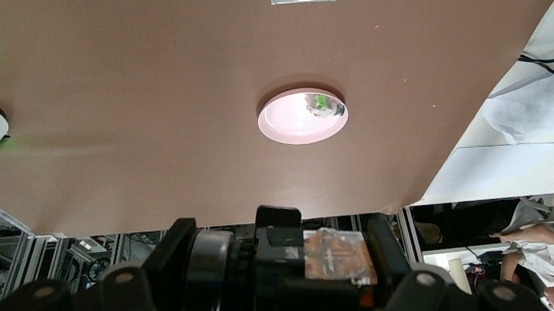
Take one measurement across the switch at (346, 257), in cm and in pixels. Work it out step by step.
Physical size ≈ 2.3 cm
Edge pixels: (304, 252), (370, 260)
Size in pixels = sqrt((370 - 304)^2 + (260 - 252)^2) = 66 px
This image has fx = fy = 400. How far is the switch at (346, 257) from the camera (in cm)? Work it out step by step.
Depth = focal length * physical size / size in pixels = 400 * 2.3 / 66 = 13.9 cm
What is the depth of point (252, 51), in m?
0.660
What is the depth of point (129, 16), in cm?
57.6
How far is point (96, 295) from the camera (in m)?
0.109
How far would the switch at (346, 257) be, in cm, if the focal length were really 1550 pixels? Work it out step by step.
Depth = focal length * physical size / size in pixels = 1550 * 2.3 / 66 = 54.0 cm
